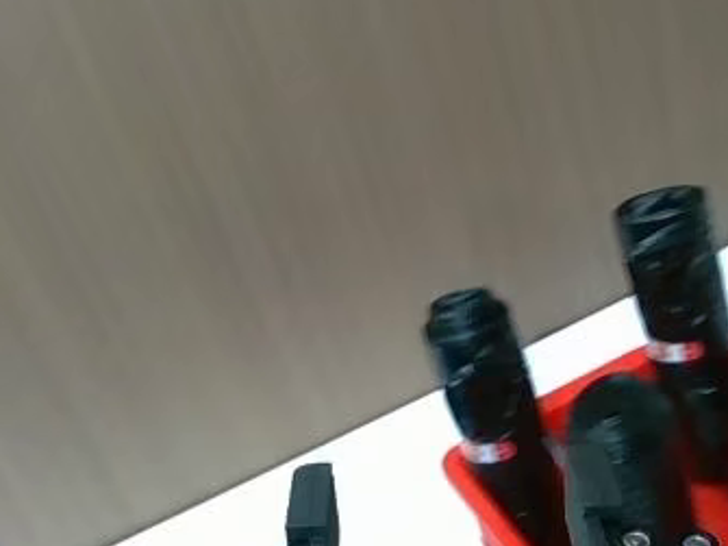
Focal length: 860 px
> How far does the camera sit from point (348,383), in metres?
Somewhere near 0.615 metres.
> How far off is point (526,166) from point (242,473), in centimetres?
They're about 29.2 centimetres apart.
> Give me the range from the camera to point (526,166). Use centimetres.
That's 60.0 centimetres.
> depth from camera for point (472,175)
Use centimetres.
About 59.0 centimetres from the camera.
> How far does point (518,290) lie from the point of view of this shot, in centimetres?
The depth is 63.2 centimetres.
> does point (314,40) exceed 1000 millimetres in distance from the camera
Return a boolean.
False
